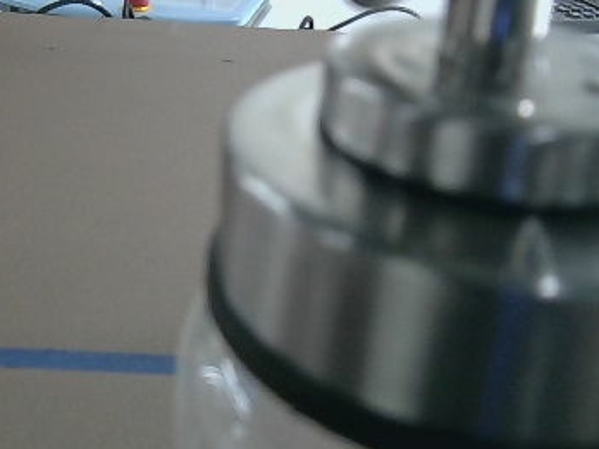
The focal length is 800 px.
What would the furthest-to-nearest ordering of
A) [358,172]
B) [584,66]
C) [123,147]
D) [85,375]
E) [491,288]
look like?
[123,147] → [85,375] → [584,66] → [358,172] → [491,288]

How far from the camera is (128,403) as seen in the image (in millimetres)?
271

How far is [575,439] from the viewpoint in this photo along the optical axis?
0.620 ft

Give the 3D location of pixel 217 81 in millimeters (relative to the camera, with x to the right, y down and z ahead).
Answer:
(-55, -96, 529)

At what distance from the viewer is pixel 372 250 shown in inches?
6.69

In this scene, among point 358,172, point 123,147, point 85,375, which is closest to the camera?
point 358,172

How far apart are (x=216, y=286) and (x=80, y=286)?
12.1 cm

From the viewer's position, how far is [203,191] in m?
0.398

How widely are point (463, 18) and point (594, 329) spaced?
79 mm

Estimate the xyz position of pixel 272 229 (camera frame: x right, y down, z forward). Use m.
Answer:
(-0.006, 0.001, 0.185)

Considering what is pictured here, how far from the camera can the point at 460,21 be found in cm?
19.4

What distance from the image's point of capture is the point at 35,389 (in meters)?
0.273

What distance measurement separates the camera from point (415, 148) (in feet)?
0.603

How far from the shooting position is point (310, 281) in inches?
7.08

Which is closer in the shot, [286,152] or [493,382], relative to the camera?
[493,382]

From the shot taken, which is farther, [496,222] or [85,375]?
[85,375]

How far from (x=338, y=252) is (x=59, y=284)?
0.185m

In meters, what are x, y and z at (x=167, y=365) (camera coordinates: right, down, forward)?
(-0.047, 0.050, 0.288)

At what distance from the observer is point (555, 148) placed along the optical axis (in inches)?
7.33

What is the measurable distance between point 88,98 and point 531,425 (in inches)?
14.80

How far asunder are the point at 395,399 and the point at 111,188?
25.1 centimetres

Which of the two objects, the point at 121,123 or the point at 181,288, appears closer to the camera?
the point at 181,288

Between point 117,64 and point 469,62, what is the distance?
0.391 meters
